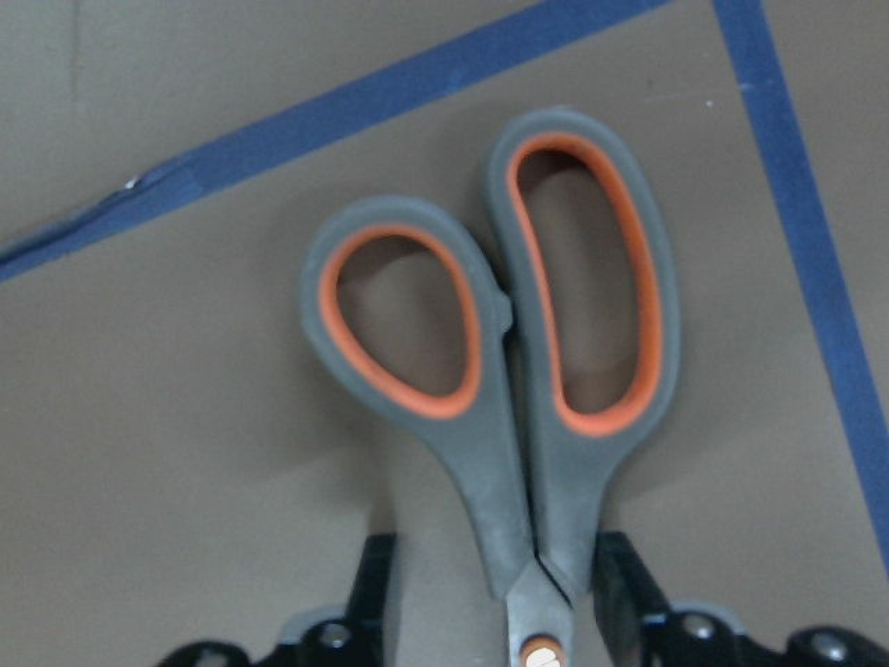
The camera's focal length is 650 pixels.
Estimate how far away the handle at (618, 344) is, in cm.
14.6
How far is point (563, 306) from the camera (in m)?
0.144
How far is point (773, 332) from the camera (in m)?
0.147
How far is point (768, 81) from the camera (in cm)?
13.9
